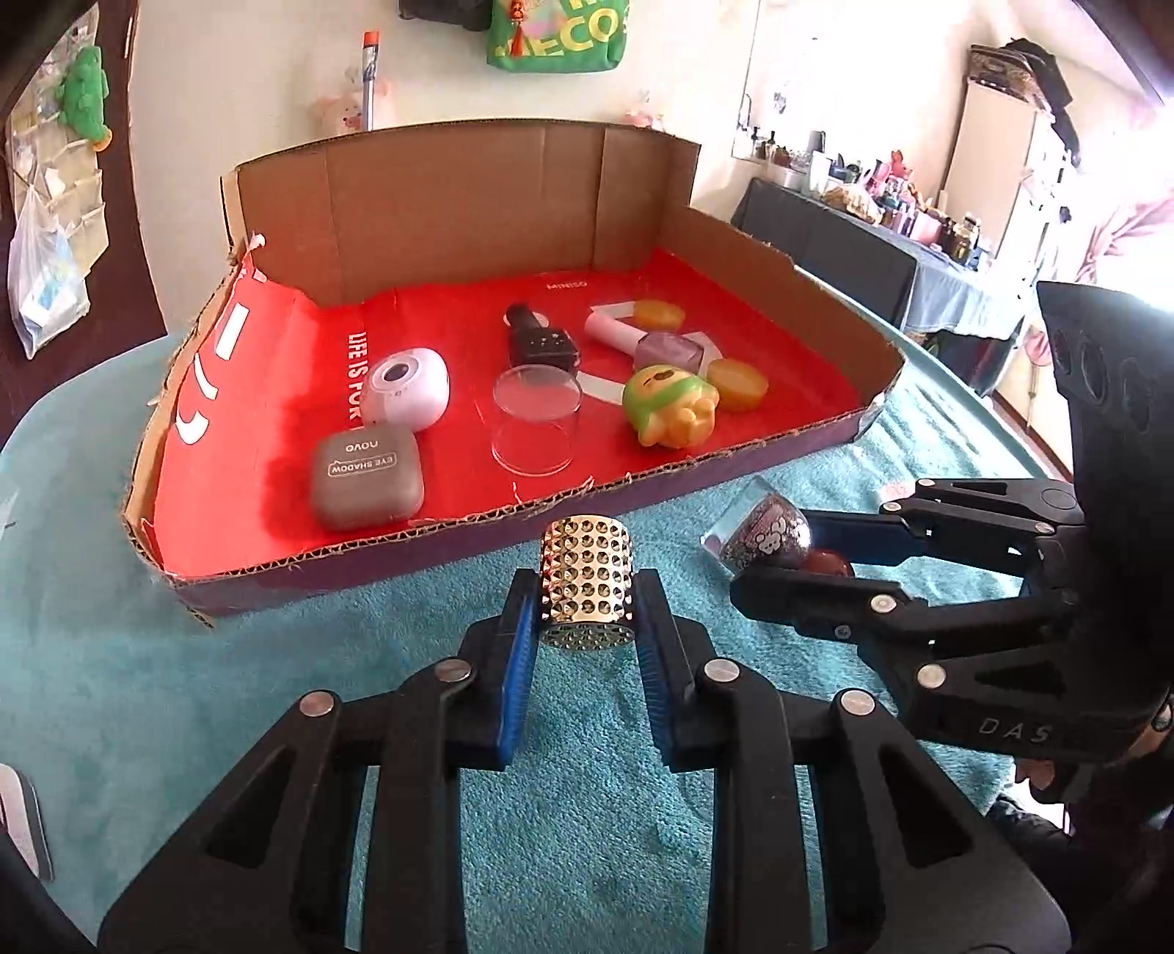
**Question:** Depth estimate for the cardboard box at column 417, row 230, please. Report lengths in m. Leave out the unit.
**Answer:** 0.293

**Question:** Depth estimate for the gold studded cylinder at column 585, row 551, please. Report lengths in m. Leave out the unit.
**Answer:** 0.114

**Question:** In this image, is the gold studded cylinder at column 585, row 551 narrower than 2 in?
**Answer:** yes

